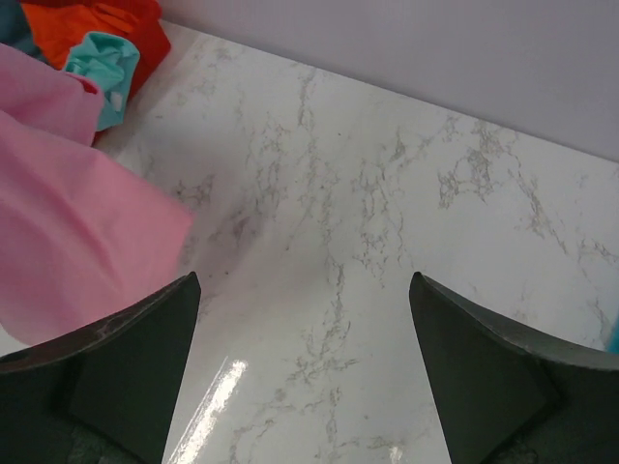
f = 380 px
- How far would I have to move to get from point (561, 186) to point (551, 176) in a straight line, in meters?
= 0.016
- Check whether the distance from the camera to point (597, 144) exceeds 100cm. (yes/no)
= no
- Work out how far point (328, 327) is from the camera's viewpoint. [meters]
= 0.439
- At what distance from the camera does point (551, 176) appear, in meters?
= 0.451
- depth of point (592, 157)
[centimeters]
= 45.1
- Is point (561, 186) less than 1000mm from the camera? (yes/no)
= yes
